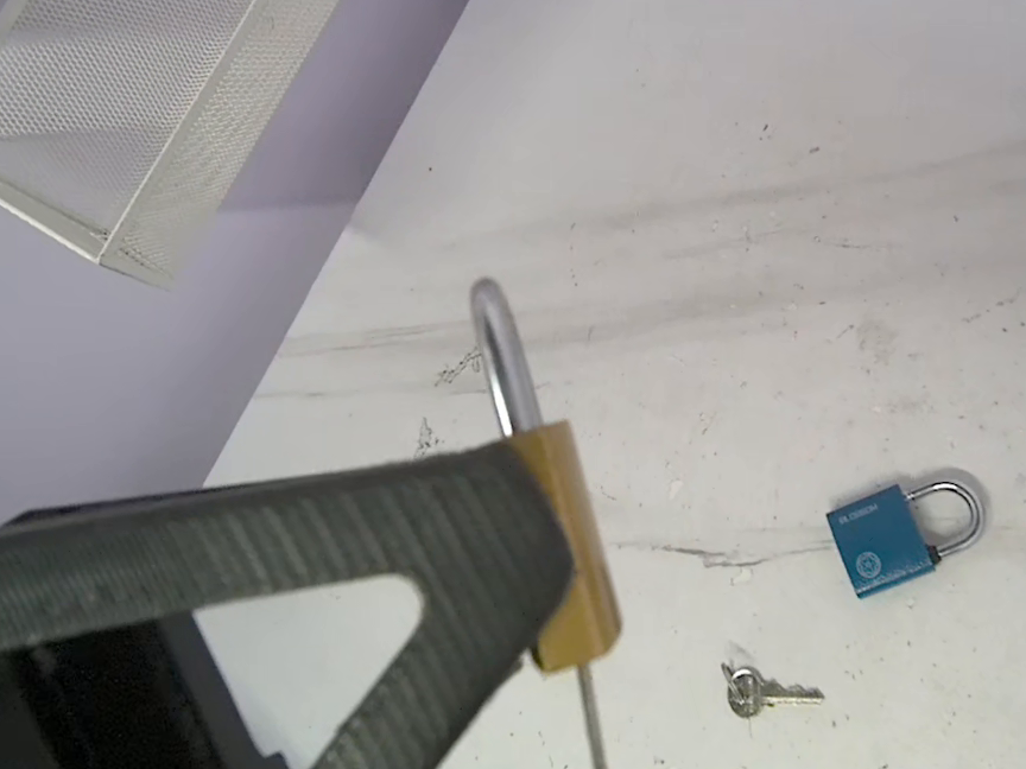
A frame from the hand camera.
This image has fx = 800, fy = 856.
<question>Scanning this photo from top to bottom, which do you reach first, the blue padlock or the key at pixel [757, 692]?</question>
<answer>the blue padlock</answer>
<question>If this photo were printed as a transparency, would the key at pixel [757, 692] appear on the right or left when viewed face-down?</question>
<answer>left</answer>
<question>Which way should the blue padlock be pushed to move it toward the nearest side edge of the photo, right or left?</question>
<answer>right</answer>
